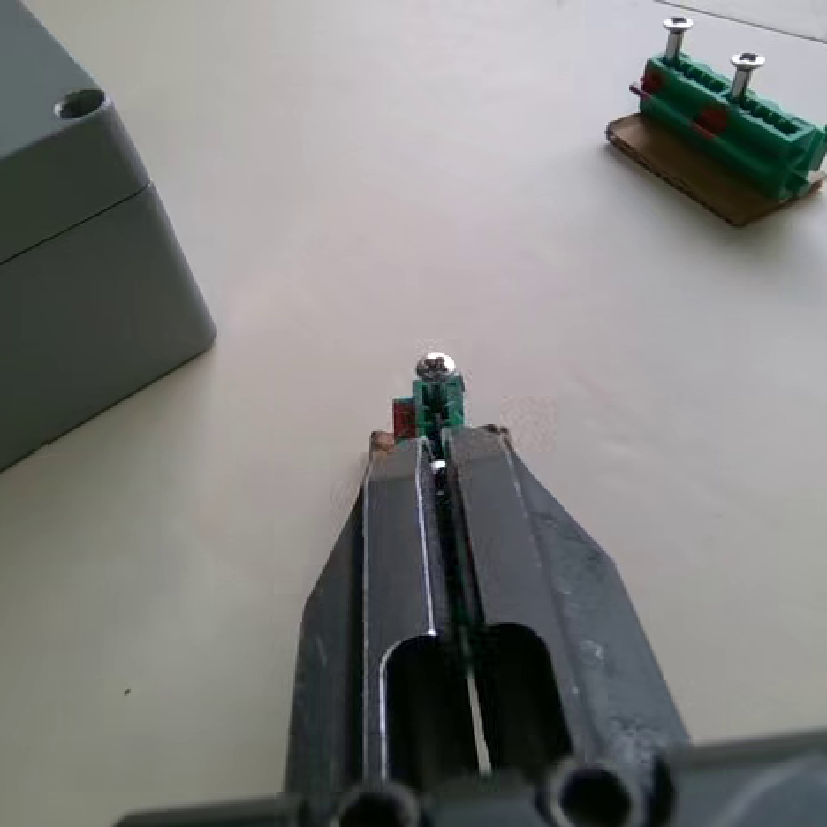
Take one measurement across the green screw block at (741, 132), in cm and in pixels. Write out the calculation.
Actual size: about 4.7 cm
Edge pixels: (639, 83), (817, 169)
Apparent size = sqrt((817 - 639)^2 + (169 - 83)^2) = 198 px
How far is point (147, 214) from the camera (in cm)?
12.1
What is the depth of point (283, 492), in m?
0.129
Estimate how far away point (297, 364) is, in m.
0.144
